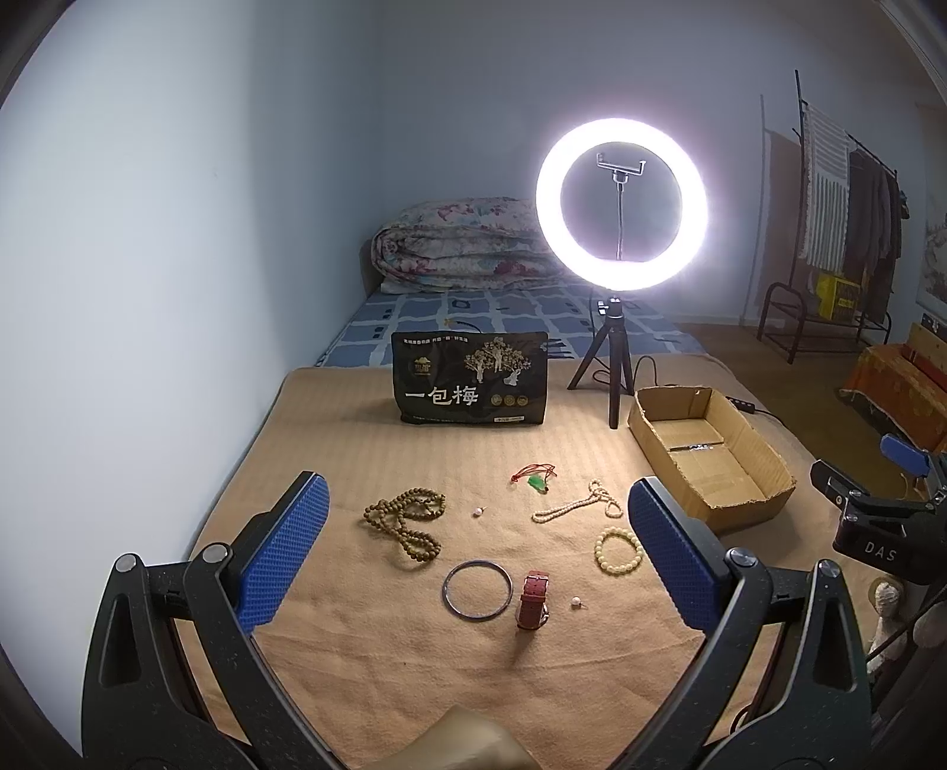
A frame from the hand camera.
the black pouch width (real) - 143mm
the red-strapped watch depth - 263mm
length (the black pouch) - 235mm
